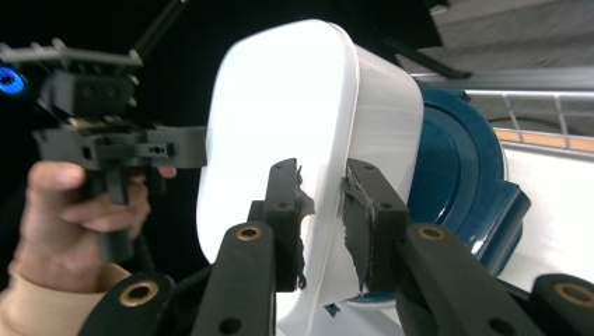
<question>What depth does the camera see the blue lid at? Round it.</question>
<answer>16 centimetres.</answer>
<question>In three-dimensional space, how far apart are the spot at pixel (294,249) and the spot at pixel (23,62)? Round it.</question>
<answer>23 centimetres.</answer>
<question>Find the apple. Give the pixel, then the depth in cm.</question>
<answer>I don't see any apple in this image.</answer>
